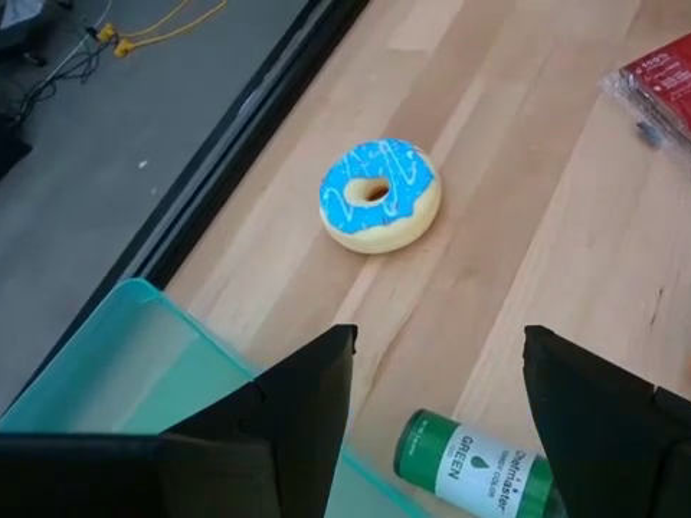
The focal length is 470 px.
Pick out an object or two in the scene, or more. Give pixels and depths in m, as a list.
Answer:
- green bottle (482, 464): 0.195 m
- blue donut (377, 193): 0.315 m

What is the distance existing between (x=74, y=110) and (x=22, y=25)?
874 mm

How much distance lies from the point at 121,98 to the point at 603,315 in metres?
2.574

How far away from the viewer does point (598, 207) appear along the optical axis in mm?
264

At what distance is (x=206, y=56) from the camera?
7.371 ft

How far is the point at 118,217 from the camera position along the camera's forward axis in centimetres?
193.8

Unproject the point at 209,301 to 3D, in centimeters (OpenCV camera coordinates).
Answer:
(-9.7, 3.1, 34.9)

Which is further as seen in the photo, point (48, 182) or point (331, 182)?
point (48, 182)

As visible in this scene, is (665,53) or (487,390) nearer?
(487,390)

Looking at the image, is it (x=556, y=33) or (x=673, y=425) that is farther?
(x=556, y=33)

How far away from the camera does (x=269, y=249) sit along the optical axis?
0.350 meters

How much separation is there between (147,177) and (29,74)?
4.986ft

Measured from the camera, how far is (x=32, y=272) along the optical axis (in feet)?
6.504

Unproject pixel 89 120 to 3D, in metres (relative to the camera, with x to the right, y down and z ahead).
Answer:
(-1.224, -0.670, 2.378)

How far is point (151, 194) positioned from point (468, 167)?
182.5 centimetres

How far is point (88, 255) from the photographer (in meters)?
1.901

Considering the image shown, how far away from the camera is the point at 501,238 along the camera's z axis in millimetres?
280

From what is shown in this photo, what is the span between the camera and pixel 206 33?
2.343m
